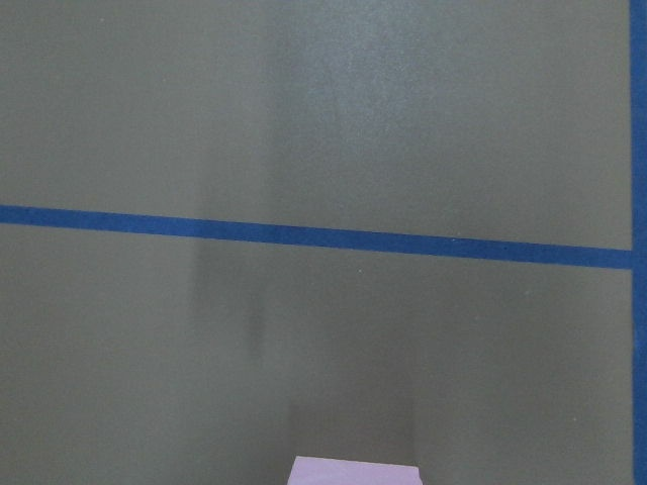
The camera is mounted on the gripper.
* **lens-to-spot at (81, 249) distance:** 23.2 cm
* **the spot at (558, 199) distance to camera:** 22.5 cm
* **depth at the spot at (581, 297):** 22.0 cm
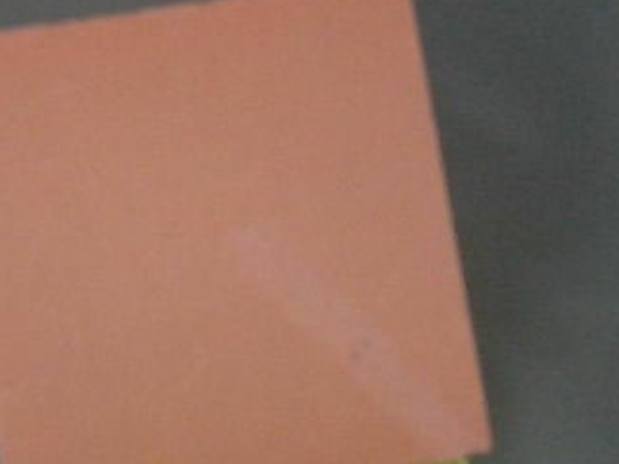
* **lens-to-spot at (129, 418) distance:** 10.8 cm
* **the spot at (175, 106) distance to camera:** 10.8 cm
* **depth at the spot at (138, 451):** 10.8 cm
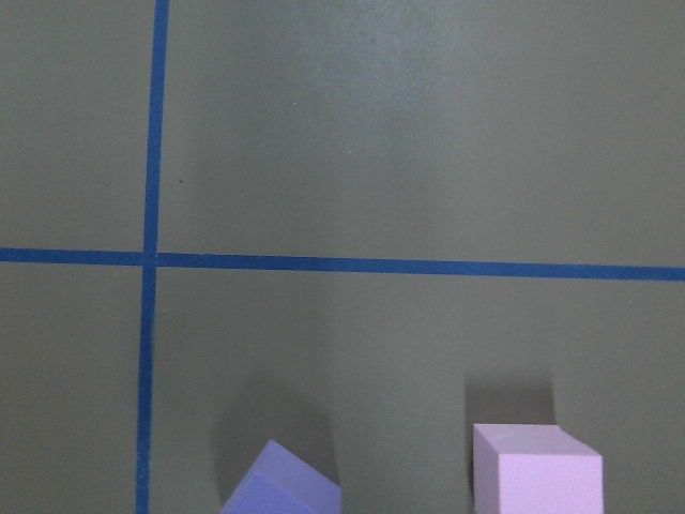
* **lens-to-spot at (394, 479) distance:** 34.9 cm
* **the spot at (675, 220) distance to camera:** 35.1 cm
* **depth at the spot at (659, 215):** 35.1 cm
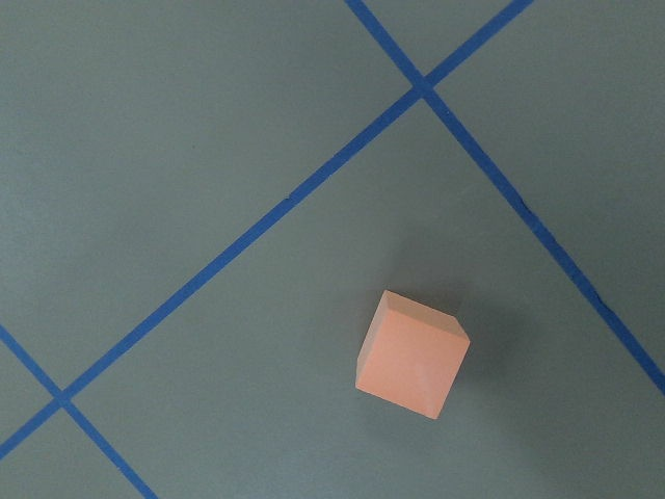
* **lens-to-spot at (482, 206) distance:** 37.1 cm
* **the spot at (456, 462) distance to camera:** 40.4 cm
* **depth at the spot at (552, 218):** 36.9 cm
